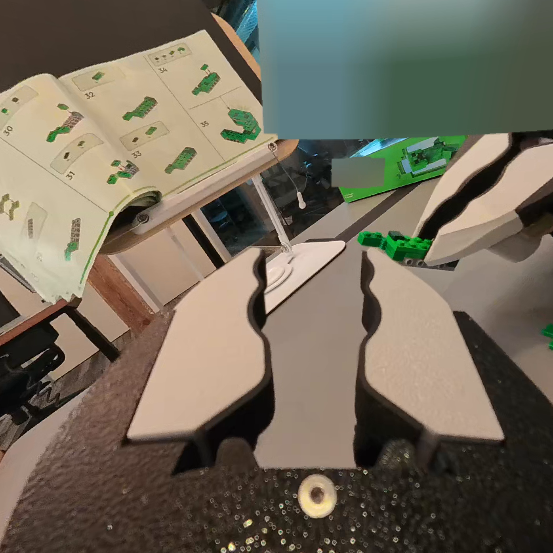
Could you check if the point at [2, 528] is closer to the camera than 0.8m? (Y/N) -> Y
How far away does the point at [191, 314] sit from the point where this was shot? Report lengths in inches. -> 3.7in, roughly.
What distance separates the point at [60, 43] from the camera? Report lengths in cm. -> Somewhere near 39.7cm.
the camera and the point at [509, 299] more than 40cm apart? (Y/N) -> N
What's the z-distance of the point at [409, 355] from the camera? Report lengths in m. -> I'd say 0.075m.
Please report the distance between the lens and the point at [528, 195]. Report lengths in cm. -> I'd estimate 14.7cm.
